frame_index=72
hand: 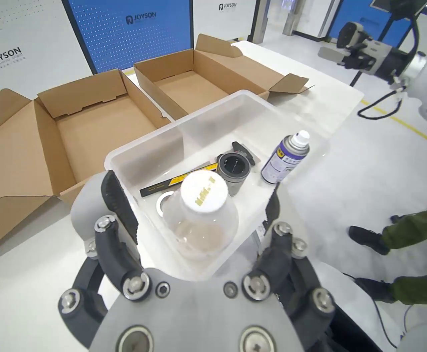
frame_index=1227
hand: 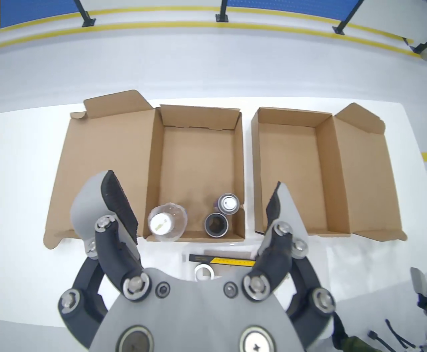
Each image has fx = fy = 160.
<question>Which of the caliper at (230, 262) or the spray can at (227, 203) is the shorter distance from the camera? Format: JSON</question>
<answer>{"answer": "spray can"}</answer>
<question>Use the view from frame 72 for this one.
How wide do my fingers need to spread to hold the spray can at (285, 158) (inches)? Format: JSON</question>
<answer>{"answer_in": 1.8}</answer>
